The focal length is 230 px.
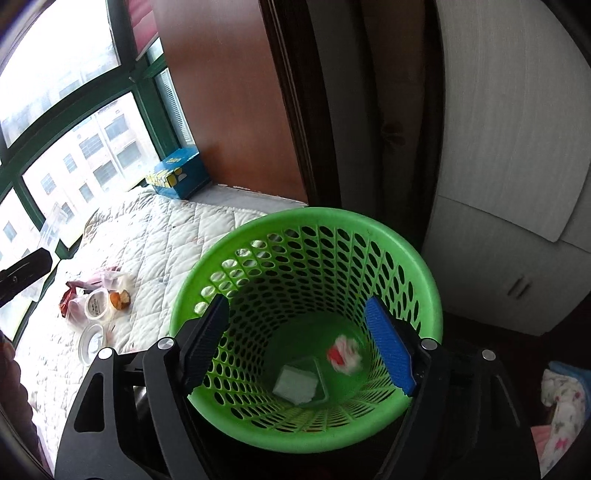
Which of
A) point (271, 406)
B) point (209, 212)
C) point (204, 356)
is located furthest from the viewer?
point (209, 212)

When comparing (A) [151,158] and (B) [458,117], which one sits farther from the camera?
(A) [151,158]

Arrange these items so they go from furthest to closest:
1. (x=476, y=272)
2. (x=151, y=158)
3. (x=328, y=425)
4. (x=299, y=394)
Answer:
(x=151, y=158), (x=476, y=272), (x=299, y=394), (x=328, y=425)

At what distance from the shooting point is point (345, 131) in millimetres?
448

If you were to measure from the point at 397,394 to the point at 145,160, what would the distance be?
3.462 feet

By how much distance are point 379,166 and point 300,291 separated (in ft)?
1.44

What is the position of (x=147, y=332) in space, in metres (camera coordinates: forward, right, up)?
(0.262, -0.222, -0.138)

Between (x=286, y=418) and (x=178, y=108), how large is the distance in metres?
1.02

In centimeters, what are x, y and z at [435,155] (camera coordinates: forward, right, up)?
(47.5, 35.1, 21.2)

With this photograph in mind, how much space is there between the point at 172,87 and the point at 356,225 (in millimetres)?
886

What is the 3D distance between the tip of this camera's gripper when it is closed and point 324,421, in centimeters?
15.6

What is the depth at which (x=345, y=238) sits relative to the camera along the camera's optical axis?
28.8 cm

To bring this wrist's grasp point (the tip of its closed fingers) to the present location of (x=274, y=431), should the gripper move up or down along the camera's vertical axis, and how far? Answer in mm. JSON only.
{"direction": "down", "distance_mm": 120}

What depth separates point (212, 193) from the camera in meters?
0.52

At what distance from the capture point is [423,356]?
67mm

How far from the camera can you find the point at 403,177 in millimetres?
585

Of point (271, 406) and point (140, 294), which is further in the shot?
point (140, 294)

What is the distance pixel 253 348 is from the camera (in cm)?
34.1

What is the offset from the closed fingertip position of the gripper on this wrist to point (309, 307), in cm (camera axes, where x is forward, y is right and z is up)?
(28.3, 2.2, -9.1)

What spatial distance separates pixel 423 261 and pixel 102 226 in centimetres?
88.8

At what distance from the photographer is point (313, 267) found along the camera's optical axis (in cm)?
34.3

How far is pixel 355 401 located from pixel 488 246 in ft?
1.64

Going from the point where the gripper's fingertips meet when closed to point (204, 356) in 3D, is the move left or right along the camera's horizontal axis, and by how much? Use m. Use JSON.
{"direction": "left", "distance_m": 0.039}

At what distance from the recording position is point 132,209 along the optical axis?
59.5 centimetres

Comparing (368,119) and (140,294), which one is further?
(368,119)

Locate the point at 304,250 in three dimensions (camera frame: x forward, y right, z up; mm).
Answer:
(322, 10, -17)

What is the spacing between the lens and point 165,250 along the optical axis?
396 millimetres
